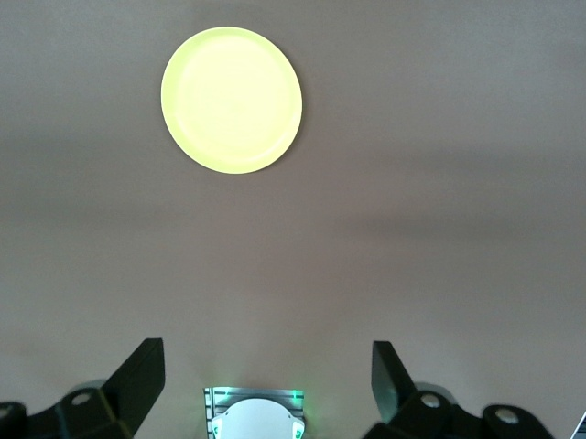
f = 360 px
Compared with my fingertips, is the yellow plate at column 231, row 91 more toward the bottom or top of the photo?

top

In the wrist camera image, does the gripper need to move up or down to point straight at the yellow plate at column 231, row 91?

up

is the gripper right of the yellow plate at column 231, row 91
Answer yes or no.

yes

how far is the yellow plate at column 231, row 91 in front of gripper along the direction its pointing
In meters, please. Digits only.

0.333

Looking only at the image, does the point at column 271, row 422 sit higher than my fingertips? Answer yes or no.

no

